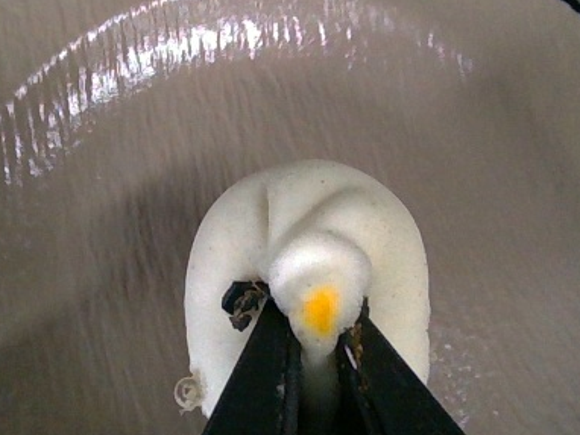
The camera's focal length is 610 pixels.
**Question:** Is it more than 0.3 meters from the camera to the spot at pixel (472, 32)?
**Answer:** no

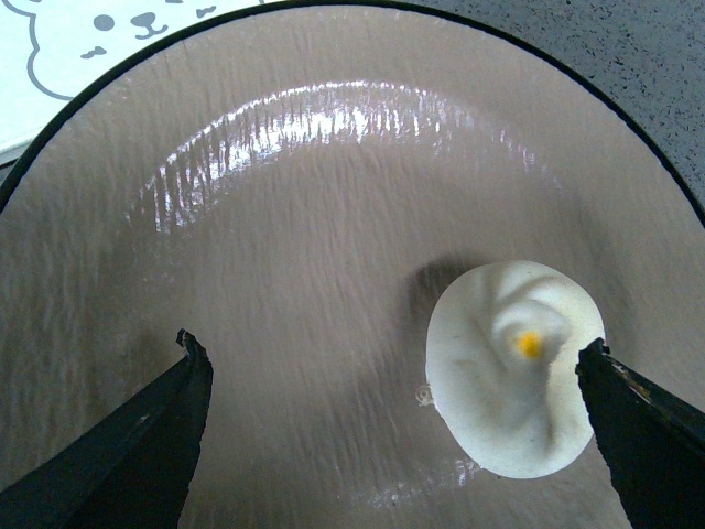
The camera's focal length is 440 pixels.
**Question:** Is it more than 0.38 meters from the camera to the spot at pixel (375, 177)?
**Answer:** no

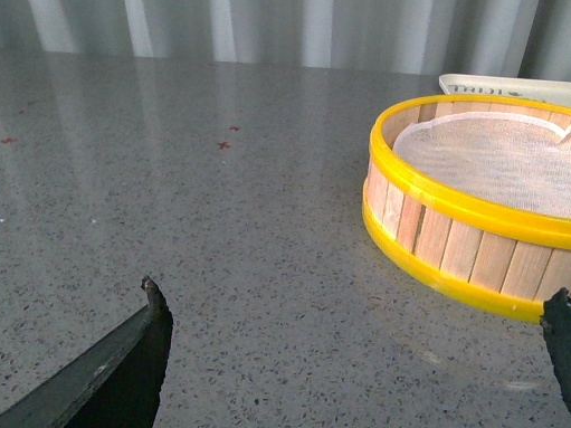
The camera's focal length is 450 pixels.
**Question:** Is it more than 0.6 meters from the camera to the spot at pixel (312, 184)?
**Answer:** no

